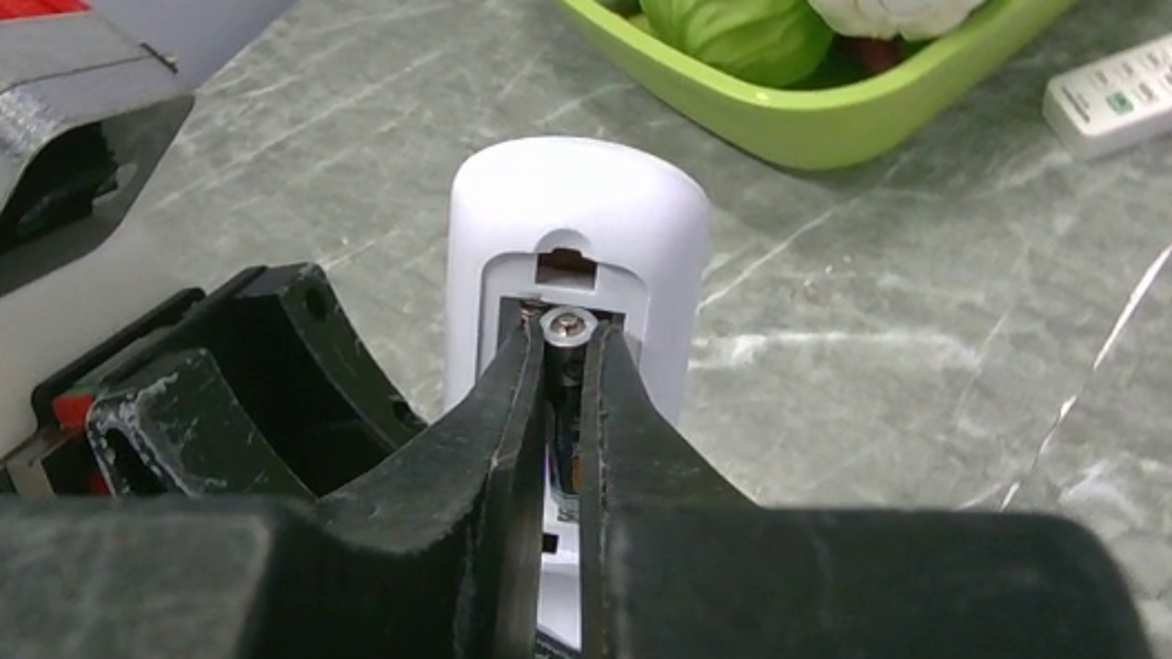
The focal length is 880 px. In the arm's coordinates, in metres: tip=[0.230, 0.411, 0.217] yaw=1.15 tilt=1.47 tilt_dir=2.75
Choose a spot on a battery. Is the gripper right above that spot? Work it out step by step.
Battery: at (569, 338)
Where the gripper would land: (751, 597)
Error right in the image ≈ 0.004 m
Error up in the image ≈ -0.005 m, ignoring height (the point only appears above the landing spot because of the viewpoint)
Image right, in the arm's axes = (cos(yaw), sin(yaw)) = (cos(1.15), sin(1.15)) = (0.408, 0.913)
Image up, in the arm's axes = (-sin(yaw), cos(yaw)) = (-0.913, 0.408)
Move = error right × image right + error up × image up = 0.004 × (0.408, 0.913) + (-0.005) × (-0.913, 0.408) = (0.006, 0.002) m
Target = tip + move = (0.230, 0.411) + (0.006, 0.002) = (0.236, 0.413) m
Distance to move = √(0.006² + 0.002²) = 0.006 m
Lined up (within 0.02 m)? 0.006 < 0.02, so yes
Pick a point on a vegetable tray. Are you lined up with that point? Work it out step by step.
Vegetable tray: at (829, 125)
Where the gripper would land: (751, 597)
Error right in the image ≈ 0.054 m
Error up in the image ≈ 0.159 m
Image right, in the arm's axes = (cos(yaw), sin(yaw)) = (cos(1.15), sin(1.15)) = (0.408, 0.913)
Image up, in the arm's axes = (-sin(yaw), cos(yaw)) = (-0.913, 0.408)
Move = error right × image right + error up × image up = 0.054 × (0.408, 0.913) + 0.159 × (-0.913, 0.408) = (-0.123, 0.114) m
Target = tip + move = (0.230, 0.411) + (-0.123, 0.114) = (0.107, 0.525) m
Distance to move = √((-0.123)² + 0.114²) = 0.168 m
Lined up (within 0.02 m)? 0.168 ≥ 0.02, so no
